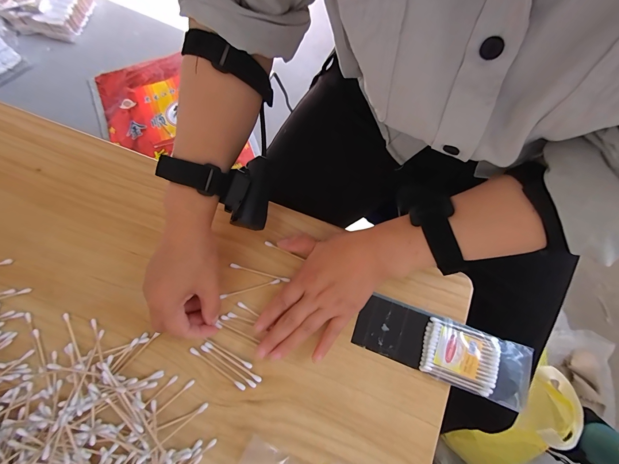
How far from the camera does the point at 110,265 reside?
345mm

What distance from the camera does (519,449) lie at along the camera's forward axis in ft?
1.79

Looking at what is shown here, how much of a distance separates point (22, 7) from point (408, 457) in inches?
65.48

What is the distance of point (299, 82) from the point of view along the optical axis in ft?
1.91

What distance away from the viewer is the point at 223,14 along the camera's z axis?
226mm

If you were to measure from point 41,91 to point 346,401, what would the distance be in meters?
1.46

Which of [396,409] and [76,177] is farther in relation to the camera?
[76,177]

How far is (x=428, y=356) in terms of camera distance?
0.31 m

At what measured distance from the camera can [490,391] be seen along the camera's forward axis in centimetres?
29.7

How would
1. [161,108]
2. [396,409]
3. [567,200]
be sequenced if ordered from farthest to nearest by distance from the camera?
[161,108], [396,409], [567,200]

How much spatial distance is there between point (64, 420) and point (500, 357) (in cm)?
43.7

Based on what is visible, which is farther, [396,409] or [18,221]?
[18,221]

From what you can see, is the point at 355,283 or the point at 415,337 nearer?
the point at 355,283

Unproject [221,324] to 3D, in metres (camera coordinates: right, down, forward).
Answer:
(-0.096, 0.101, 0.319)

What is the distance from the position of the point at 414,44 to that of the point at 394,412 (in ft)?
1.05

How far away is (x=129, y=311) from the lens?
32.6cm

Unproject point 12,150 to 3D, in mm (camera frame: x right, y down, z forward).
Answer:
(-383, -105, 375)

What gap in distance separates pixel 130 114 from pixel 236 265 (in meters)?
0.95

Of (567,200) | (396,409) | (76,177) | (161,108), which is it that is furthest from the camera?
(161,108)

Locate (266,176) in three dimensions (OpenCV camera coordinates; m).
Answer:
(-0.043, -0.056, 0.293)

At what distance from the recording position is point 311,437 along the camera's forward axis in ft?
0.96

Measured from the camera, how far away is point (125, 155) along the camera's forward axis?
384 millimetres

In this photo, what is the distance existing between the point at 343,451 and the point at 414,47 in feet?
1.14
